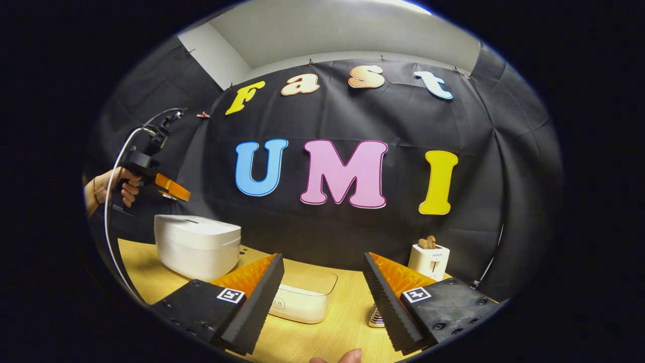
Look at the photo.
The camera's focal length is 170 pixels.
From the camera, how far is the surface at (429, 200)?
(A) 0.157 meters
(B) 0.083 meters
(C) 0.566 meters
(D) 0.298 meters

C

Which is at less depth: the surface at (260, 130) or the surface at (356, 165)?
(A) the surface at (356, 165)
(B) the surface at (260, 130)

A

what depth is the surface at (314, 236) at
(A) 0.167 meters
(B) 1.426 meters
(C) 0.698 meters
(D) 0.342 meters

C

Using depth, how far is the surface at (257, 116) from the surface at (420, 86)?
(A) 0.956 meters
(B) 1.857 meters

A

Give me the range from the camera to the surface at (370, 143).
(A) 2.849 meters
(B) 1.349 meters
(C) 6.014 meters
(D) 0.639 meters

D

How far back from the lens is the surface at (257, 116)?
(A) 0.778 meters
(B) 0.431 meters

A

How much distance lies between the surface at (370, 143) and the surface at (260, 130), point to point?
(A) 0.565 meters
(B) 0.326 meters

A

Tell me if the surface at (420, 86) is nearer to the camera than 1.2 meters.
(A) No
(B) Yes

B

